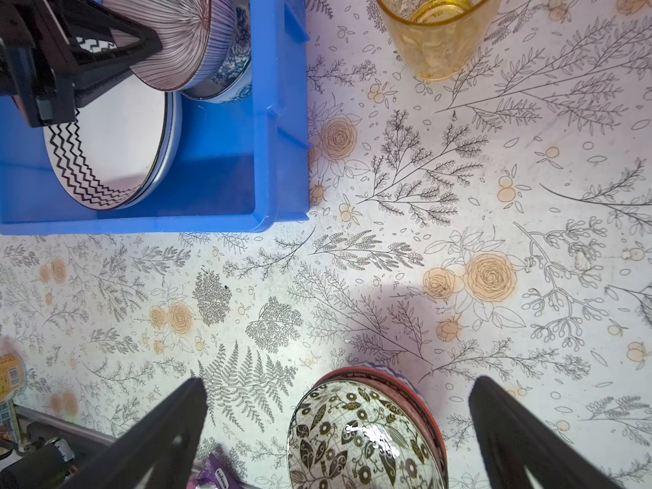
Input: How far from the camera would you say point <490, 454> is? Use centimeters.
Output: Its depth is about 8.3 centimeters.
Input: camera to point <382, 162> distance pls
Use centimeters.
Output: Somewhere near 25.5 centimeters.
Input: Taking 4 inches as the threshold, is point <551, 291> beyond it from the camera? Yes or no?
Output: yes
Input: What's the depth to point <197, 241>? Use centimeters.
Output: Point <197, 241> sits about 34.7 centimeters away.
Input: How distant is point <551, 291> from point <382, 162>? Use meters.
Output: It comes to 0.171 meters.
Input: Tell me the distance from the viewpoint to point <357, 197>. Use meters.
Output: The camera is 0.266 meters from point <357, 197>.
